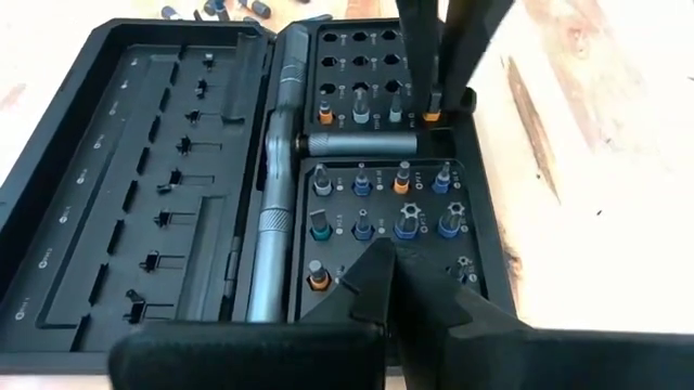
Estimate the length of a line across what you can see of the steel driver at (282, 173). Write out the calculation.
Physical span ~ 1.2 cm
Opposite edges: (266, 172), (295, 175)
Apparent span = sqrt((295 - 266)**2 + (175 - 172)**2) = 29 px
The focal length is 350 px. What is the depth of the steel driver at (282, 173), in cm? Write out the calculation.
Depth = focal length * physical span / apparent span = 350 * 1.2 / 29 = 14.5 cm
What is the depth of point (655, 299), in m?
0.128
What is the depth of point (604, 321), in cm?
12.6
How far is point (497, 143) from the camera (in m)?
0.165
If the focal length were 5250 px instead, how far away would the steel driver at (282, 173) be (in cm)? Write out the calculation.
Depth = focal length * physical span / apparent span = 5250 * 1.2 / 29 = 217.2 cm
